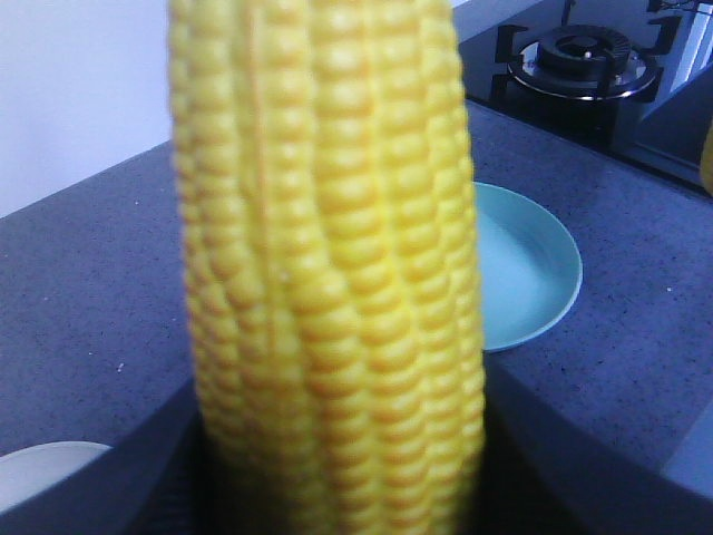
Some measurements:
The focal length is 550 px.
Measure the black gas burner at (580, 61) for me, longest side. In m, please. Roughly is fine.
0.19 m.
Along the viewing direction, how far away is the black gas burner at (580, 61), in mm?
707 mm.
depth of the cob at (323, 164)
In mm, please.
71 mm.
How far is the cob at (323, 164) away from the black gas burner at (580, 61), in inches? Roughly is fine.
29 in.
